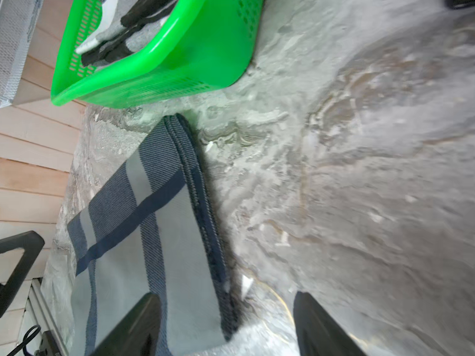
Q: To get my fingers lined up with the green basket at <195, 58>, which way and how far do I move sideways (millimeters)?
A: left 31
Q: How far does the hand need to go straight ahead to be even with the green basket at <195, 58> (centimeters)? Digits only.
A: 13.6
